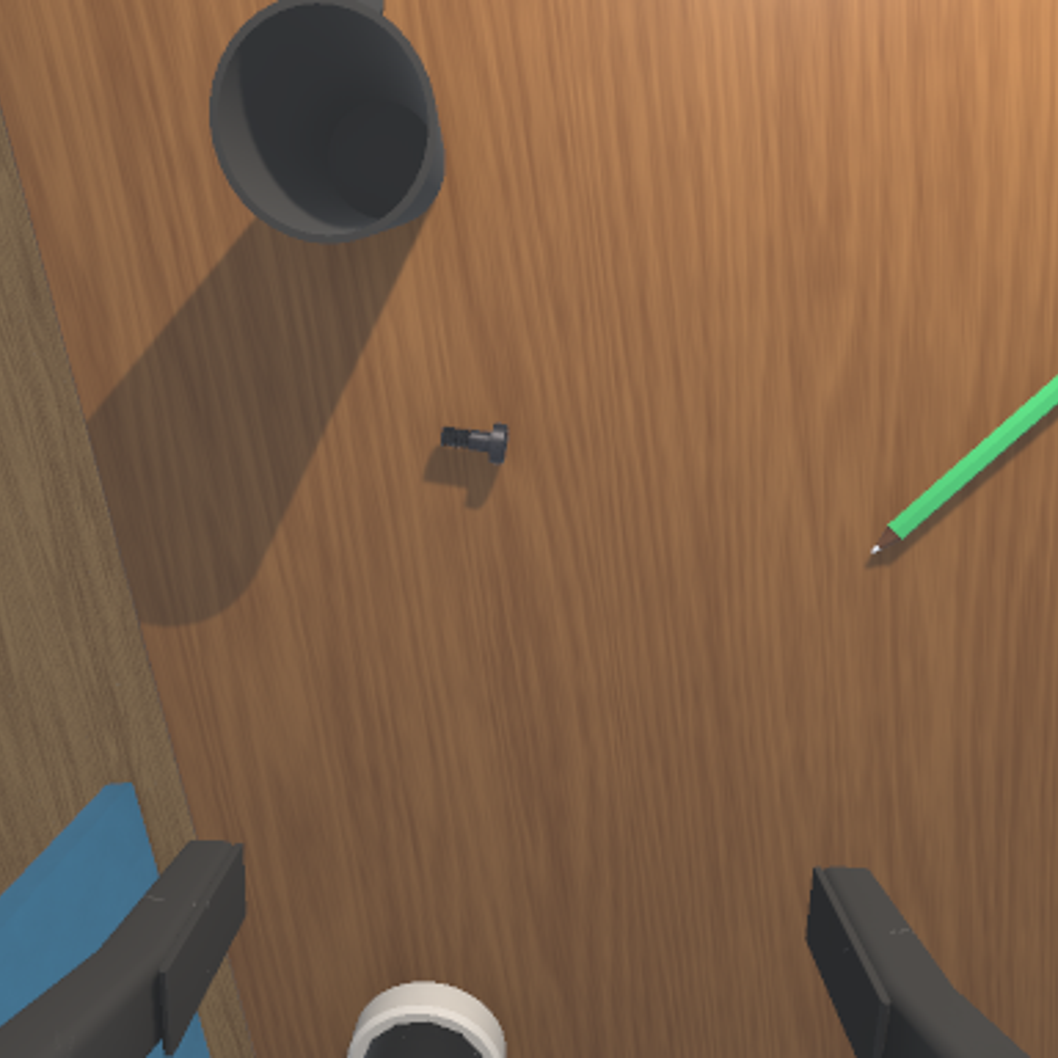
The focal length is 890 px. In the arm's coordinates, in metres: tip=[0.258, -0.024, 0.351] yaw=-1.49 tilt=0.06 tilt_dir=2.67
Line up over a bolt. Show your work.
Bolt: at (478, 442)
Spot straight below the gripper: (561, 491)
Gap right in the image ≈ -0.040 m
Gap up in the image ≈ 0.025 m
Image right, in the arm's axes = (cos(yaw), sin(yaw)) = (cos(-1.49), sin(-1.49)) = (0.081, -0.997)
Image up, in the arm's axes = (-sin(yaw), cos(yaw)) = (0.997, 0.081)
Move = gap right * image right + gap up * image up = -0.040 * (0.081, -0.997) + 0.025 * (0.997, 0.081) = (0.022, 0.042) m
Goal = tip + move = (0.258, -0.024) + (0.022, 0.042) = (0.280, 0.018) m
Length of the move = sqrt(0.022^2 + 0.042^2) = 0.047 m
Lined up to begin with (within 0.02 m)? 0.047 >= 0.02, so no
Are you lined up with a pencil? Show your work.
Pencil: at (1004, 436)
Spot straight below the gripper: (561, 491)
Gap right in the image ≈ 0.200 m
Gap up in the image ≈ 0.037 m
Image right, in the arm's axes = (cos(yaw), sin(yaw)) = (cos(-1.49), sin(-1.49)) = (0.081, -0.997)
Image up, in the arm's axes = (-sin(yaw), cos(yaw)) = (0.997, 0.081)
Move = gap right * image right + gap up * image up = 0.200 * (0.081, -0.997) + 0.037 * (0.997, 0.081) = (0.053, -0.196) m
Goal = tip + move = (0.258, -0.024) + (0.053, -0.196) = (0.311, -0.220) m
Length of the move = sqrt(0.053^2 + (-0.196)^2) = 0.203 m
Lined up (within 0.02 m)? 0.203 >= 0.02, so no
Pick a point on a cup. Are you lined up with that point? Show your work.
Cup: at (326, 122)
Spot straight below the gripper: (561, 491)
Gap right in the image ≈ -0.107 m
Gap up in the image ≈ 0.161 m
Image right, in the arm's axes = (cos(yaw), sin(yaw)) = (cos(-1.49), sin(-1.49)) = (0.081, -0.997)
Image up, in the arm's axes = (-sin(yaw), cos(yaw)) = (0.997, 0.081)
Move = gap right * image right + gap up * image up = -0.107 * (0.081, -0.997) + 0.161 * (0.997, 0.081) = (0.152, 0.120) m
Goal = tip + move = (0.258, -0.024) + (0.152, 0.120) = (0.410, 0.096) m
Length of the move = sqrt(0.152^2 + 0.120^2) = 0.194 m
Lined up (within 0.02 m)? 0.194 >= 0.02, so no
